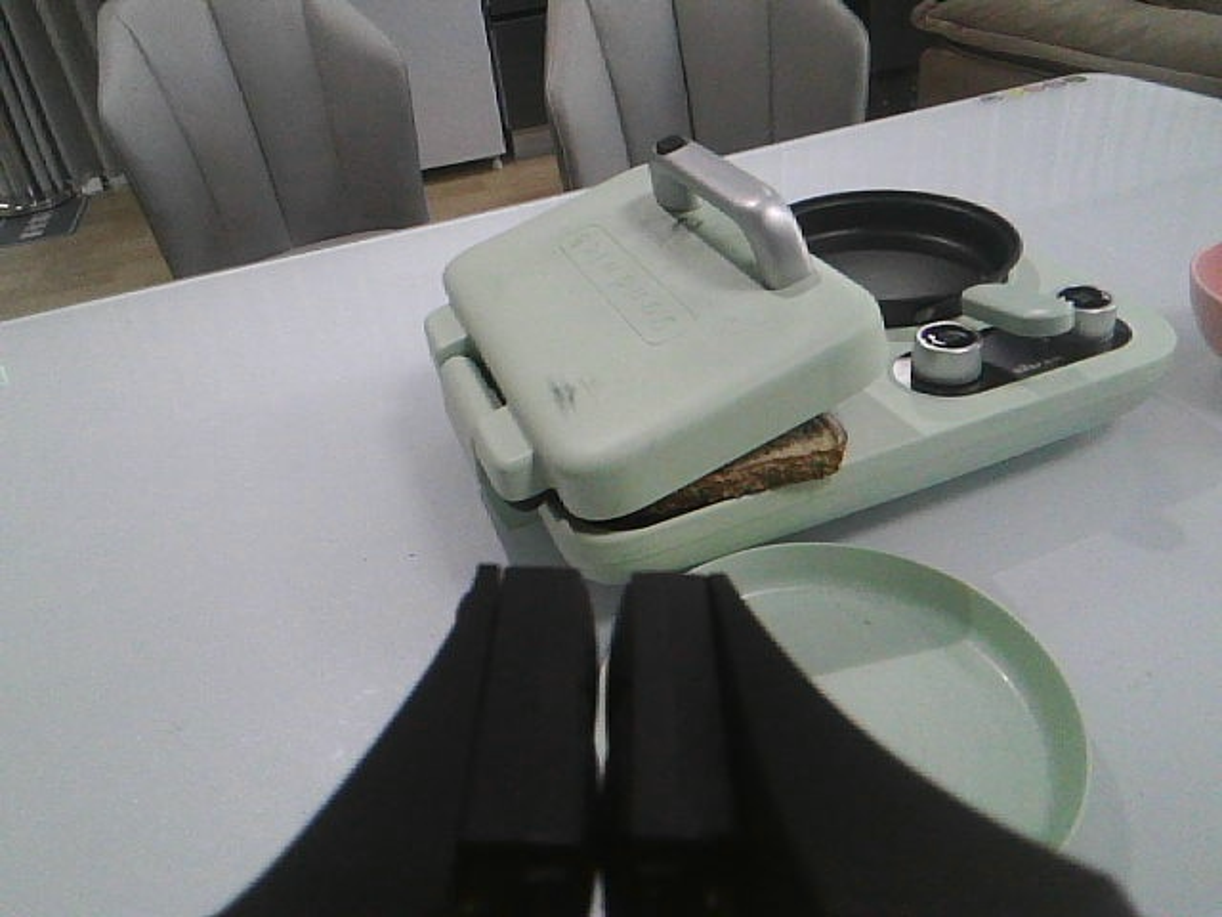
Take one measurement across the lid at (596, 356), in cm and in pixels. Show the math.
Real size ~ 18.7 cm
Edges: (459, 429), (804, 247)
Apparent size = sqrt((804 - 459)**2 + (429 - 247)**2) = 390 px
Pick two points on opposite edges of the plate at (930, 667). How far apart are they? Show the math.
Real size ~ 15.5 cm
Edges: (775, 545), (1086, 787)
Apparent size = sqrt((1086 - 775)**2 + (787 - 545)**2) = 394 px
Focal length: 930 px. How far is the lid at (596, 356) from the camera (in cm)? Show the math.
Distance from the camera = focal length * real size / apparent size = 930 * 18.7 / 390 = 44.6 cm
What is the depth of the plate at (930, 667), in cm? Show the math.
Distance from the camera = focal length * real size / apparent size = 930 * 15.5 / 394 = 36.6 cm
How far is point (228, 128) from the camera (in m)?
1.594
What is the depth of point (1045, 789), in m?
0.338
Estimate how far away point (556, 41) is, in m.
1.304
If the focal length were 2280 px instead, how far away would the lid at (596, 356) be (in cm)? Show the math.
Distance from the camera = focal length * real size / apparent size = 2280 * 18.7 / 390 = 109.3 cm
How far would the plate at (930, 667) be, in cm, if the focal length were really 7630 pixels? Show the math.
Distance from the camera = focal length * real size / apparent size = 7630 * 15.5 / 394 = 300.2 cm
